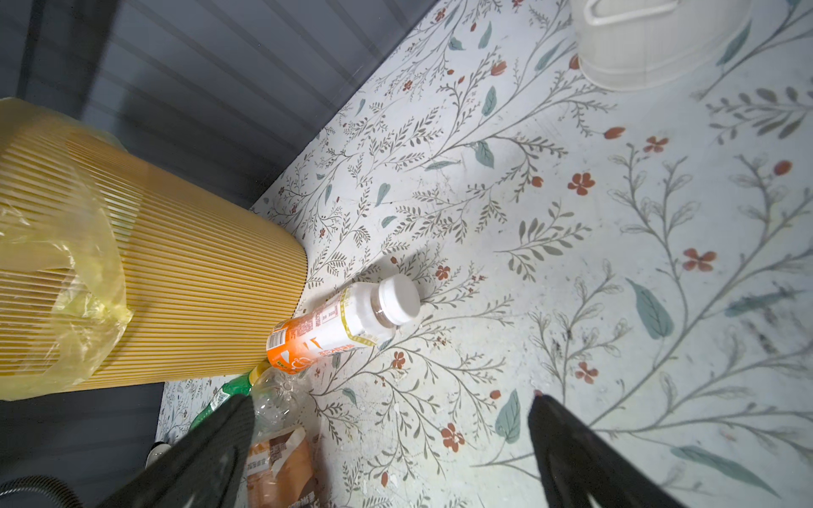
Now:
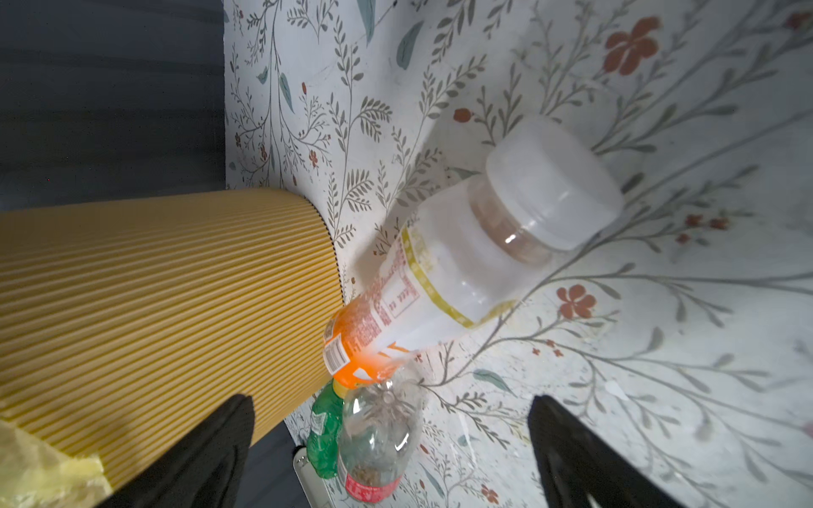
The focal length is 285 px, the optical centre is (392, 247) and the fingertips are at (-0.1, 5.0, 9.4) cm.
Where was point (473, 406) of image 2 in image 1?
[333, 412]
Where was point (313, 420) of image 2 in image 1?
[217, 396]
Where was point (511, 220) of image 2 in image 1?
[380, 305]
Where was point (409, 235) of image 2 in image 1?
[345, 291]
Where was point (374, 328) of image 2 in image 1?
[310, 327]
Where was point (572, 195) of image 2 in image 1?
[397, 304]
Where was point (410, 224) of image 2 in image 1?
[348, 287]
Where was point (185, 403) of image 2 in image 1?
[180, 317]
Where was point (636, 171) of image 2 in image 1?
[431, 313]
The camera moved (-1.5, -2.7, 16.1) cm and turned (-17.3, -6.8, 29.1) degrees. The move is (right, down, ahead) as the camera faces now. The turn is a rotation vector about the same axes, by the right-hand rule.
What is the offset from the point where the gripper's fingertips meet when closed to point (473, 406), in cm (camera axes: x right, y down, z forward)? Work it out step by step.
Match in image 1: (333, 412)
Lens distortion: small
Corrected for the turn = (333, 412) rotated by (17.3, 6.8, -29.1) degrees = (428, 313)
Disparity in y = 313 - 406 = -93 px
Pixels from centre = 313 - 247 = 66 px
Depth = (focal length * move down - pixels from centre * move ahead) / disparity = (285 * (-2.7) - 66 * 16.1) / (-93) = (-769.5 - 1062.6) / (-93) = -1832.1 / (-93) = 19.7 cm
Right of the camera ~ 5.7 cm
Down from the camera ~ 10.3 cm
Offset = (right, down, depth) - fingertips = (5.7, 10.3, 19.7) - (-0.1, 5.0, 9.4) = (5.8, 5.3, 10.3) cm
Would the fingertips close on that exact spot? no
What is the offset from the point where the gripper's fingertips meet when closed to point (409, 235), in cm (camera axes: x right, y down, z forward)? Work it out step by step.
Match in image 1: (345, 291)
Lens distortion: small, but non-square pixels can throw off triangulation
Depth by eye ~ 11.1 cm
Right of the camera = (x - centre x) * depth / focal length = (409 - 392) * 11.1 / 285 = 0.7 cm
Down from the camera = (y - centre y) * depth / focal length = (235 - 247) * 11.1 / 285 = -0.5 cm
Offset = (right, down, depth) - fingertips = (0.7, -0.5, 11.1) - (-0.1, 5.0, 9.4) = (0.8, -5.5, 1.7) cm
Would the fingertips close on that exact spot? no
